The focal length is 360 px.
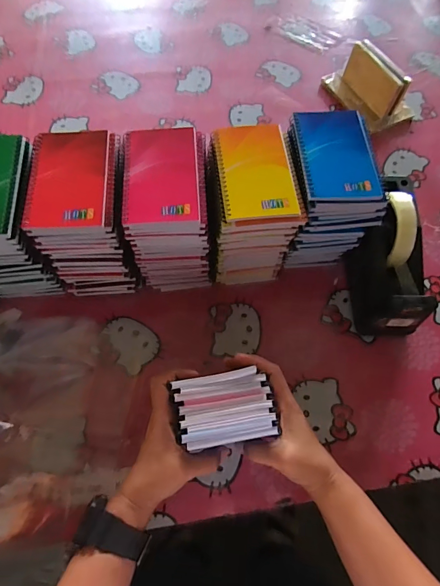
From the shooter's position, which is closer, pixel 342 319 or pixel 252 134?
pixel 252 134

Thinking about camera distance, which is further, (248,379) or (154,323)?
(154,323)

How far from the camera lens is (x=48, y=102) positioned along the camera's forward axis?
66.2 centimetres

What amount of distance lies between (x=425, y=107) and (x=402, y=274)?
0.45 m

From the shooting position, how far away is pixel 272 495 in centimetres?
41.3

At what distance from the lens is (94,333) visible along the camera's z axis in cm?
48.6

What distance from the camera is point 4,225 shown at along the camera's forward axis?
0.36 meters

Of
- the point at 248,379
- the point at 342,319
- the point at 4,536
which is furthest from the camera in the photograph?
the point at 342,319

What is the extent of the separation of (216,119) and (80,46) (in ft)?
1.13

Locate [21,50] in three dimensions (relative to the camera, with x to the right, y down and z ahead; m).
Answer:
(-0.399, -0.488, 0.720)

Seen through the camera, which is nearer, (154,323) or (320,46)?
(154,323)

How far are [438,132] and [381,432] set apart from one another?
22.00 inches

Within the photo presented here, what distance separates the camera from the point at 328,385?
468mm

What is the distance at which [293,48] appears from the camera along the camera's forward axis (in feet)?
2.45

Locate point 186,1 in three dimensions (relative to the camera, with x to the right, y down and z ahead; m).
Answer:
(-0.076, -0.655, 0.806)

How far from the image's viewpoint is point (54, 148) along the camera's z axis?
407mm

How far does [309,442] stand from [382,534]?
0.299ft

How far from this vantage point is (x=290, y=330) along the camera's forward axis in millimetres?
498

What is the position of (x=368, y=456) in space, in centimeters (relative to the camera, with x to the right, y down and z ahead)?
(17.9, 19.7, 43.2)

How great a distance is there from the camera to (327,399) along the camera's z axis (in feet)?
1.52

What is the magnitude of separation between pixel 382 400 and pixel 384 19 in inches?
32.88

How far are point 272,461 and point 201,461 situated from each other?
65mm

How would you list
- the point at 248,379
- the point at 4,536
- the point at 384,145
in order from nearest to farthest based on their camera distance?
1. the point at 248,379
2. the point at 4,536
3. the point at 384,145
